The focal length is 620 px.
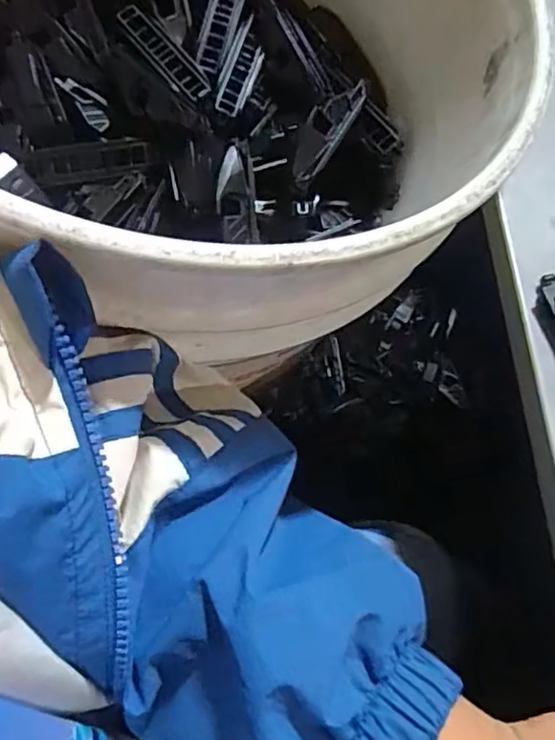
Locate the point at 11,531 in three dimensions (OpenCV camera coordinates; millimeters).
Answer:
(-68, 40, 163)

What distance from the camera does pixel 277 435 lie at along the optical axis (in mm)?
245

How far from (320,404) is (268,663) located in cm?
47.8

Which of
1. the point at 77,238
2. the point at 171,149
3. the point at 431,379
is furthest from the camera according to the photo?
the point at 431,379

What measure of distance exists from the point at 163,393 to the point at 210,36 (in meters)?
0.229

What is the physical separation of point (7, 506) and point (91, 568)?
0.036 m

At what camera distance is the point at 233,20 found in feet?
1.147

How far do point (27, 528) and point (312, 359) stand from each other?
20.61 inches

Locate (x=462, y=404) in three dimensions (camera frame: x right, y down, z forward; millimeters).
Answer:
(191, 32, 643)

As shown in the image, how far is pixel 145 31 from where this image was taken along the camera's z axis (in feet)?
1.143

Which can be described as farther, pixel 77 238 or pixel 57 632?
pixel 57 632

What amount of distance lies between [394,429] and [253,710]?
48.3 centimetres

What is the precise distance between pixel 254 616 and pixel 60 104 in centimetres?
30.7

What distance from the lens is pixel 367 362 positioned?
65.1 centimetres

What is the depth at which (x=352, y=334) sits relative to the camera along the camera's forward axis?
68.9 centimetres

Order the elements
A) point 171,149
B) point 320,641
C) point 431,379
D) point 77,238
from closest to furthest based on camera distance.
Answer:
point 77,238, point 320,641, point 171,149, point 431,379

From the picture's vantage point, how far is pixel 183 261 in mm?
168

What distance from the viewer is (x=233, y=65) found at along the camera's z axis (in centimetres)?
35.6

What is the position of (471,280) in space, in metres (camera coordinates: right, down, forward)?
(0.215, -0.103, 0.681)

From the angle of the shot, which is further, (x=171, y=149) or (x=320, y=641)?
(x=171, y=149)

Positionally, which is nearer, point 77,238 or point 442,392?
point 77,238

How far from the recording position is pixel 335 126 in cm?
33.3

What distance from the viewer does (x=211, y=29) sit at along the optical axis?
350 mm
